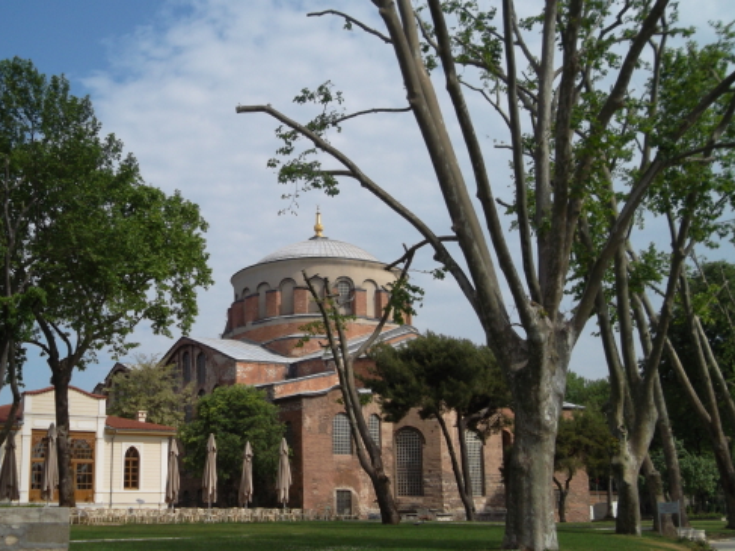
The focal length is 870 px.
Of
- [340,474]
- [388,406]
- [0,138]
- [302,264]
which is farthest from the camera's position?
[302,264]

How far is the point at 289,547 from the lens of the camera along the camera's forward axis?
41.7 ft

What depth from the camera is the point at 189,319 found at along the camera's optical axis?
82.3ft

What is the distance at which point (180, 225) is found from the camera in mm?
25029

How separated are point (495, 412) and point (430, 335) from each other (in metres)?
3.84

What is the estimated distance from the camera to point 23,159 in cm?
2097

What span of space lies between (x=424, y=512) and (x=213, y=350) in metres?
14.3

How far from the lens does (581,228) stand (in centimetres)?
1436

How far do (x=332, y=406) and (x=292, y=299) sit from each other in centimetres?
914

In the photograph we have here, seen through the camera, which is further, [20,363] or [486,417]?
[486,417]

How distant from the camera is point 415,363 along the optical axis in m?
29.9

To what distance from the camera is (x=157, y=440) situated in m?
34.9

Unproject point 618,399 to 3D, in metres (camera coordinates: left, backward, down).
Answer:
(-4.83, -17.11, 2.39)

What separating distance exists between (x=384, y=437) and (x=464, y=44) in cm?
2746

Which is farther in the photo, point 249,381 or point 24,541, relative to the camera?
point 249,381

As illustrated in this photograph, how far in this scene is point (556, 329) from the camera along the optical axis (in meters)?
10.9

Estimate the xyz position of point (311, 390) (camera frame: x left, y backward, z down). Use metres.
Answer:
(2.62, -40.70, 5.37)

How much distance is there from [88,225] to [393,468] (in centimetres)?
2089

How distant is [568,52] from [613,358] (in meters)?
7.85

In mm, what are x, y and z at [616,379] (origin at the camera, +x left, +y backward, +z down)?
(-4792, -17090, 2008)

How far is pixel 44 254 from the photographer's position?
22305 mm

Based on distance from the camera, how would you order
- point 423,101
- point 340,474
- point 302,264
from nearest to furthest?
point 423,101, point 340,474, point 302,264

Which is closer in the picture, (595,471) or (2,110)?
(2,110)
